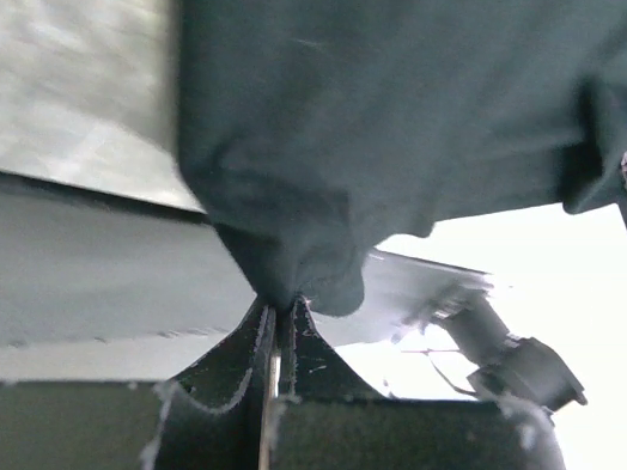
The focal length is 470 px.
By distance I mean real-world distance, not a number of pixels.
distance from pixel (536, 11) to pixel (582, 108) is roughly 93 mm
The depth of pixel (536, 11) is 155 mm.
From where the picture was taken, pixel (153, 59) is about 100 mm away.
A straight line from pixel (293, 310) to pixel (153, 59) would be 68 mm long.
